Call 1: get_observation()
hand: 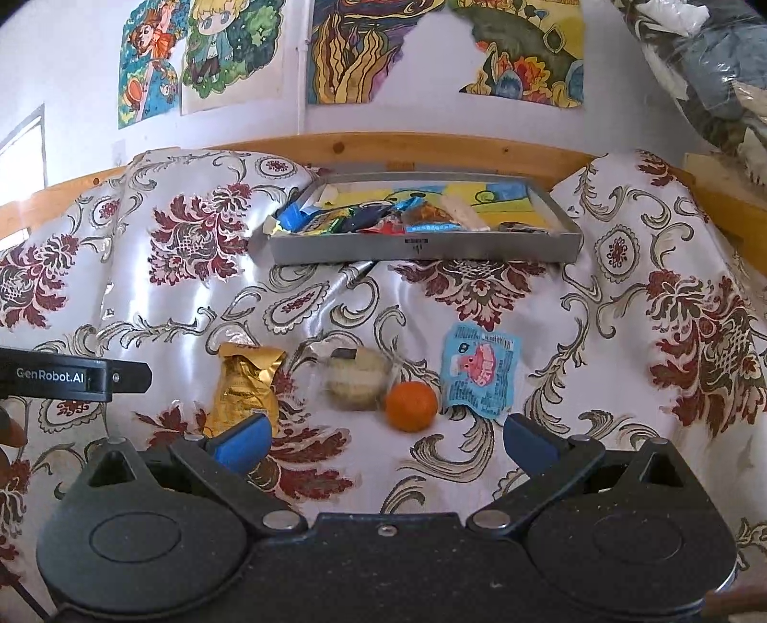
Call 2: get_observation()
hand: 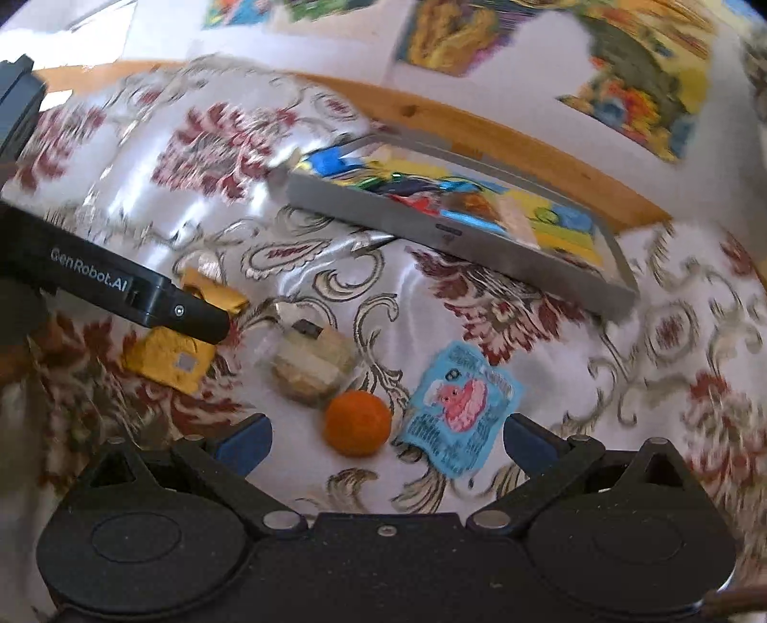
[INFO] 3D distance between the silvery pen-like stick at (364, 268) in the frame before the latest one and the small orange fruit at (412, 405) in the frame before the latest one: 18 cm
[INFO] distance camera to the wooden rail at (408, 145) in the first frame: 55 cm
